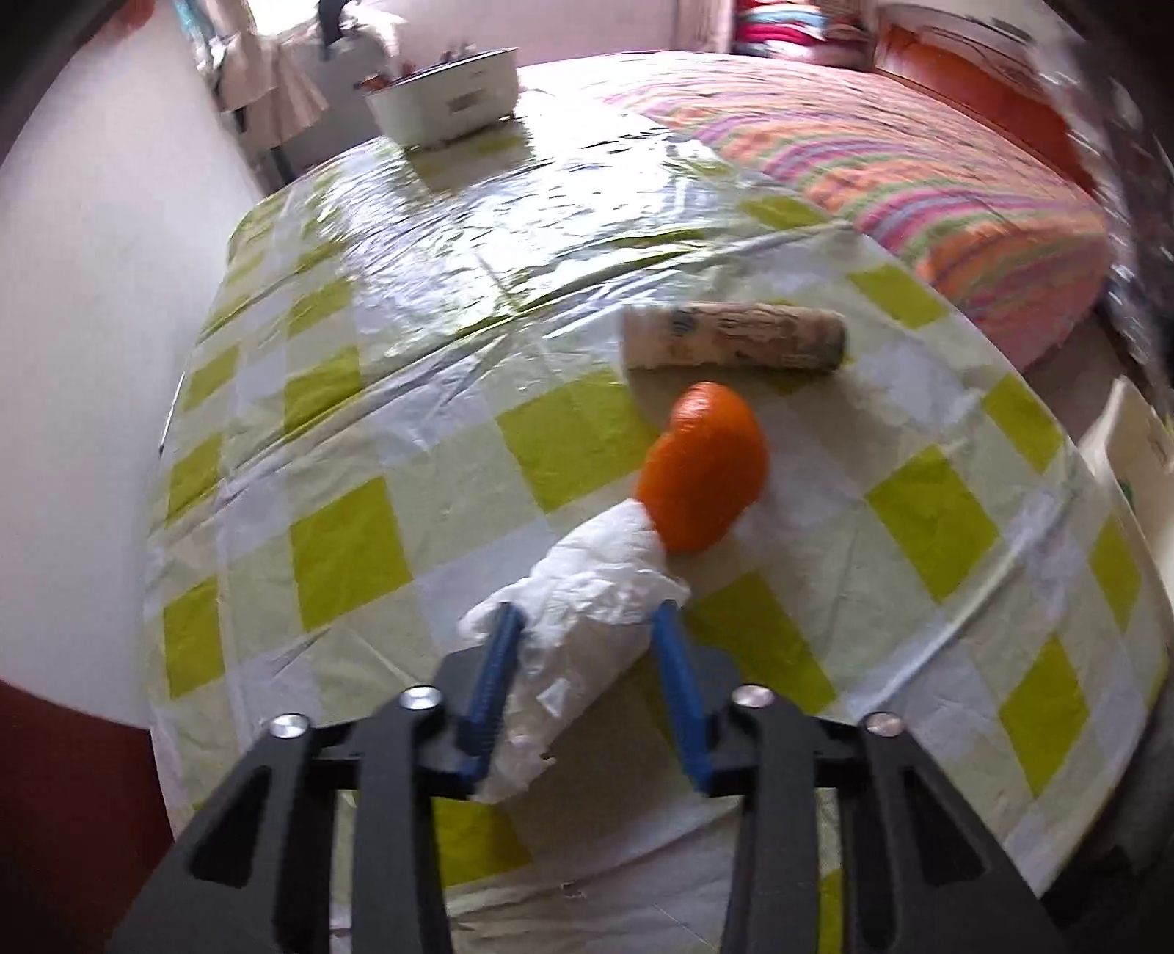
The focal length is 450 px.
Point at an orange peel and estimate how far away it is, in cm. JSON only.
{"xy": [704, 470], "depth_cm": 13.4}
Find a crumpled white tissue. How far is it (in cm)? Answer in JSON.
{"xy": [580, 610], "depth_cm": 11.6}
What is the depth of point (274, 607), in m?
0.159
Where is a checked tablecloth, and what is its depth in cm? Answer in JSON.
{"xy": [351, 544], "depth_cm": 17.0}
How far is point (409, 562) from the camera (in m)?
0.163
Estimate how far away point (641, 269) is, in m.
0.235
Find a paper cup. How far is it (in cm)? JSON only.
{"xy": [734, 337], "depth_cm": 17.0}
